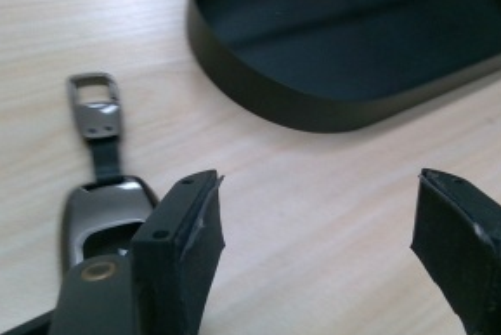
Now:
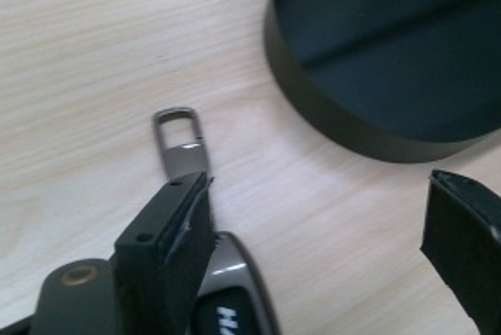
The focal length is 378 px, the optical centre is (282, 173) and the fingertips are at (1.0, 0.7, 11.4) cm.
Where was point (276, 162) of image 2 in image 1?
[193, 126]
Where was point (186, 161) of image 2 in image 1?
[100, 123]
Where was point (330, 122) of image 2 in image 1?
[252, 95]
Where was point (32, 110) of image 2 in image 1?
out of view
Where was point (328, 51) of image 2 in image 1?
[248, 39]
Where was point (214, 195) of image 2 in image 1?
[129, 152]
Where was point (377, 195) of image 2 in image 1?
[292, 158]
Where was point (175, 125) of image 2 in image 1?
[91, 90]
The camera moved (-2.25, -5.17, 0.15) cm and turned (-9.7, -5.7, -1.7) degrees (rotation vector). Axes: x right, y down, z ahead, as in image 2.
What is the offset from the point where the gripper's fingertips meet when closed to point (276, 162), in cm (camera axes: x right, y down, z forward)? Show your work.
Same point in image 1: (193, 126)
Lens distortion: small
Corrected for the turn = (193, 126) rotated by (9.7, 5.7, 1.7) degrees = (232, 58)
Disparity in y = 58 - 162 = -104 px
Pixels from centre = 58 - 173 = -115 px
Depth = (focal length × move down - pixels from centre × move ahead) / disparity = (378 × (-5.17) - (-115) × 0.15) / (-104) = (-1954.26 - (-17.25)) / (-104) = -1937.01 / (-104) = 18.6 cm
Right of the camera = (x - centre x) × depth / focal length = (276 - 282) × 18.6 / 378 = -0.3 cm
Down from the camera = (y - centre y) × depth / focal length = (162 - 173) × 18.6 / 378 = -0.5 cm
From the fingertips = (right, down, depth) - fingertips = (-0.3, -0.5, 18.6) - (1.0, 0.7, 11.4) = (-1.3, -1.2, 7.2) cm
Is that point where the fingertips would close? no
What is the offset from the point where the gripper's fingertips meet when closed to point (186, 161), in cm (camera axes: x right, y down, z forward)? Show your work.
Same point in image 1: (100, 123)
Lens distortion: small
Corrected for the turn = (100, 123) rotated by (9.7, 5.7, 1.7) degrees = (141, 54)
Disparity in y = 54 - 161 = -107 px
Pixels from centre = 54 - 173 = -119 px
Depth = (focal length × move down - pixels from centre × move ahead) / disparity = (378 × (-5.17) - (-119) × 0.15) / (-107) = (-1954.26 - (-17.85)) / (-107) = -1936.41 / (-107) = 18.1 cm
Right of the camera = (x - centre x) × depth / focal length = (186 - 282) × 18.1 / 378 = -4.6 cm
Down from the camera = (y - centre y) × depth / focal length = (161 - 173) × 18.1 / 378 = -0.6 cm
From the fingertips = (right, down, depth) - fingertips = (-4.6, -0.6, 18.1) - (1.0, 0.7, 11.4) = (-5.6, -1.3, 6.7) cm
Is that point where the fingertips would close? no
